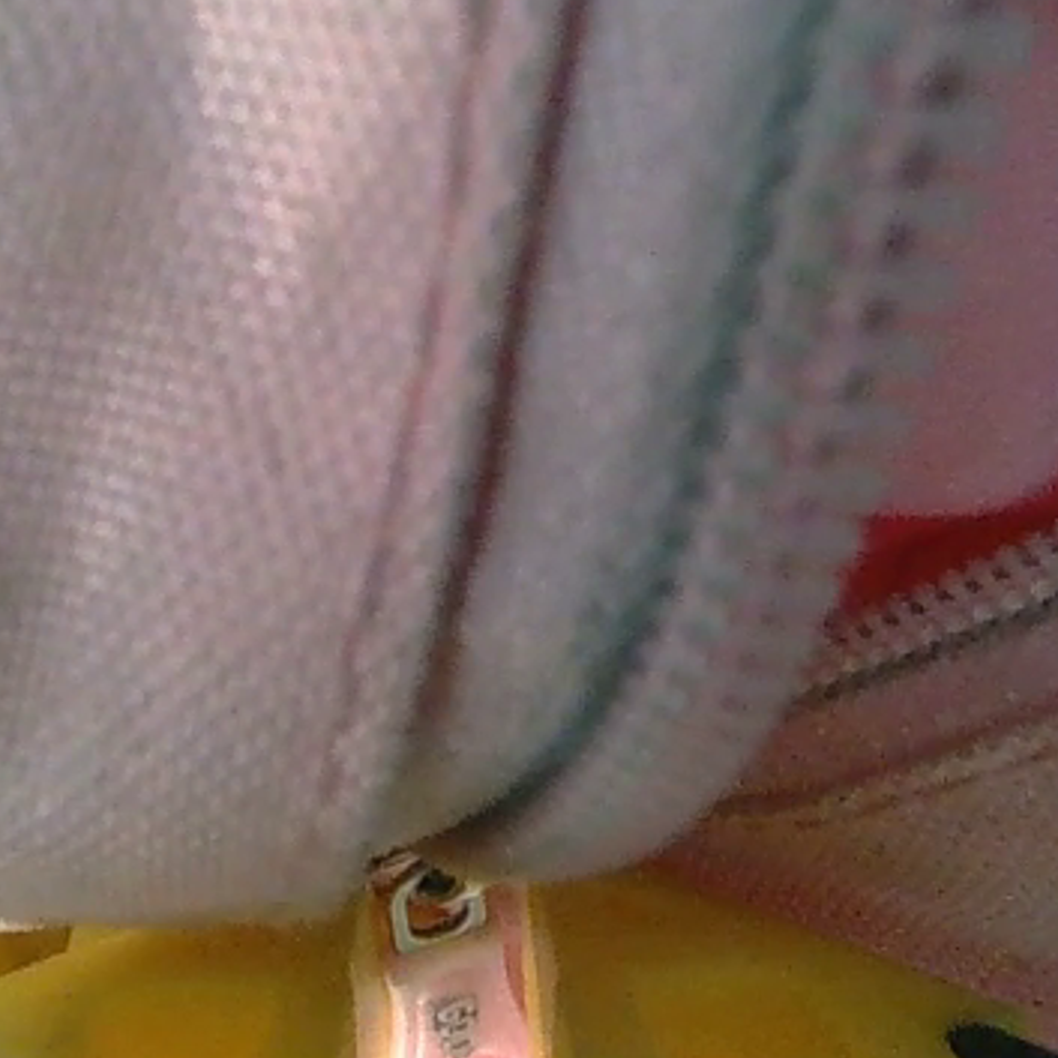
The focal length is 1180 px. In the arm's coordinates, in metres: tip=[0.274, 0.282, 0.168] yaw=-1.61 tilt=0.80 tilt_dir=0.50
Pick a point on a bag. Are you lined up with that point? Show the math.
Bag: at (292, 403)
Spot straight below the gripper: (830, 792)
Offset right in the picture ≈ 0.017 m (measured parallel to the ground, though from here the point appears left of the landing spot)
Offset up in the picture ≈ 0.028 m
Picture right, in the arm's axes = (cos(yaw), sin(yaw)) = (cos(-1.61), sin(-1.61)) = (-0.039, -0.999)
Picture up, in the arm's axes = (-sin(yaw), cos(yaw)) = (0.999, -0.039)
Move = offset right · picture right + offset up · picture up = 0.017 · (-0.039, -0.999) + 0.028 · (0.999, -0.039) = (0.027, -0.018) m
Target = tip + move = (0.274, 0.282) + (0.027, -0.018) = (0.301, 0.264) m
Length of the move = √(0.027² + (-0.018)²) = 0.032 m
Lined up (within 0.02 m)? 0.032 ≥ 0.02, so no
